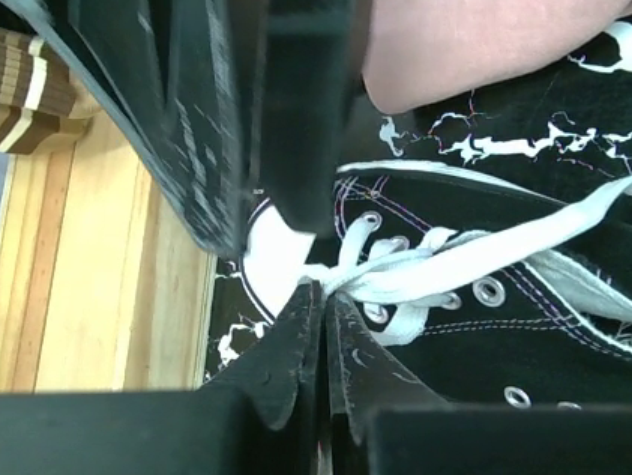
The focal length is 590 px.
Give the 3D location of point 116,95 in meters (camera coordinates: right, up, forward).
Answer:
(-0.051, 0.036, 0.150)

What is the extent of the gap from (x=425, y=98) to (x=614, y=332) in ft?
0.44

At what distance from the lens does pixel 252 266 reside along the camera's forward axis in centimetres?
26.6

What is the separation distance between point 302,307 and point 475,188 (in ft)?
0.36

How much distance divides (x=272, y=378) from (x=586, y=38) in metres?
0.18

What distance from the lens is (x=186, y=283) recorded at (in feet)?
1.11

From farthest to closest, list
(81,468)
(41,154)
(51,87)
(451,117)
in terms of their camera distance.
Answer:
(41,154)
(51,87)
(451,117)
(81,468)

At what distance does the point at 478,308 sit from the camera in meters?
0.17

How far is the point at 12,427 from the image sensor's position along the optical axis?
0.111 feet

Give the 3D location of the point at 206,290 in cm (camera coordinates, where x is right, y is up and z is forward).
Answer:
(-6.4, -3.1, 34.8)

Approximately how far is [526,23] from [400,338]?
0.12m

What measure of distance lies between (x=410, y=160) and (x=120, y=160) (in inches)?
10.54

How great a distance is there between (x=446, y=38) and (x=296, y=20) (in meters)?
0.08

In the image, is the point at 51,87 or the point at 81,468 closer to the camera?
the point at 81,468

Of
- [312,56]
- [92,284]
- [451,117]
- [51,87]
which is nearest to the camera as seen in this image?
[312,56]

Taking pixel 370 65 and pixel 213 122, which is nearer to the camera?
pixel 213 122

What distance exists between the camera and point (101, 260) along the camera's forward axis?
0.45 meters

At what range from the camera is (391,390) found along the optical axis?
0.270ft

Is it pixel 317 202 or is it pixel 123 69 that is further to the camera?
pixel 317 202

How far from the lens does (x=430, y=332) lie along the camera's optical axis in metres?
0.19

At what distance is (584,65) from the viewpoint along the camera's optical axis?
21.5 centimetres

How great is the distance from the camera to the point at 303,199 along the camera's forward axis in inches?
7.24

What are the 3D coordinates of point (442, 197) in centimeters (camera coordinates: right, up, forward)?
(4.7, 1.5, 21.7)
